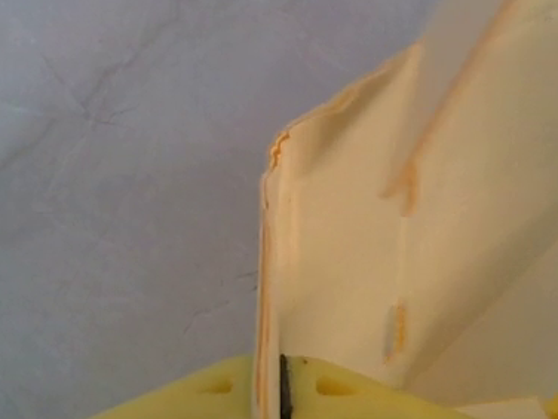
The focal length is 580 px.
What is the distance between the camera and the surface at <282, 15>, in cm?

21.1 centimeters

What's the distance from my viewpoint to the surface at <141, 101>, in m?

0.177 meters

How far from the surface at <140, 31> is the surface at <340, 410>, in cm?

14.9 centimeters

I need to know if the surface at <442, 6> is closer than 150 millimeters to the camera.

Nope

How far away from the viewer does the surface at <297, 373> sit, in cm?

8.3 centimeters

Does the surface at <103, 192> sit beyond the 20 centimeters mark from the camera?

Nope

